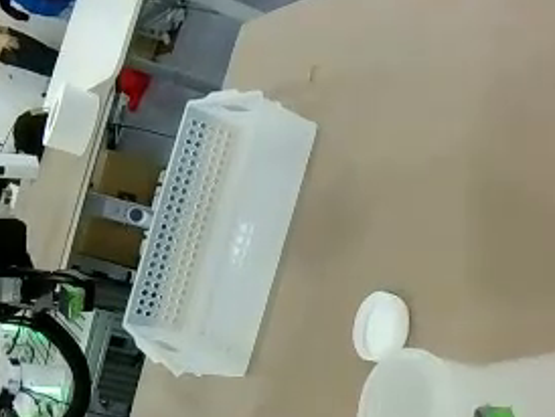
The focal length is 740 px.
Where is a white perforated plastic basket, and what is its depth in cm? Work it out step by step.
Position in the image: (246, 173)
Edges: (176, 373), (256, 93)
Span in pixels = sqrt((256 - 176)^2 + (373 - 93)^2) = 291 px
True span: about 28.3 cm
Distance = focal length * true span / span in pixels = 740 * 28.3 / 291 = 72.0 cm
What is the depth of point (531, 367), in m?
0.293
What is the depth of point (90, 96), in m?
1.697
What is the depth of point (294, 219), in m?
0.720
